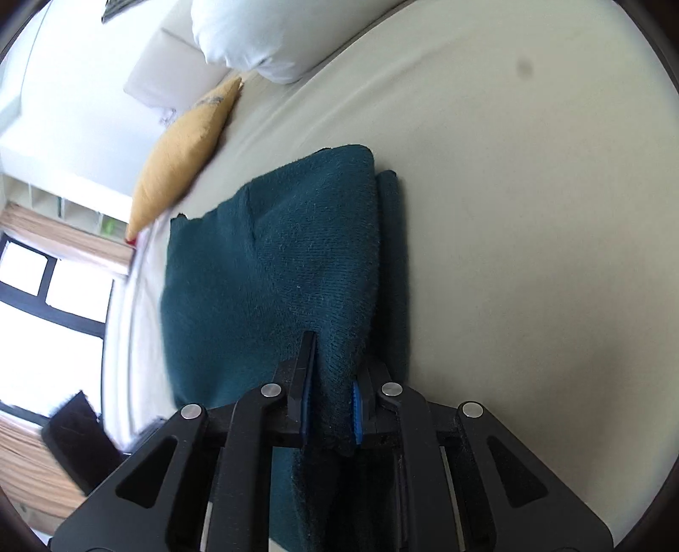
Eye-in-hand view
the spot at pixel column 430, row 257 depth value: 11.2 centimeters.
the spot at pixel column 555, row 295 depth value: 7.1 centimeters.
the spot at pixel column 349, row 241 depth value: 11.7 centimeters.
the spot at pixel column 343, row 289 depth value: 10.8 centimeters.
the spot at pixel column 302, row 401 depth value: 7.4 centimeters.
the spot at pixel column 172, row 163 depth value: 42.1 centimeters.
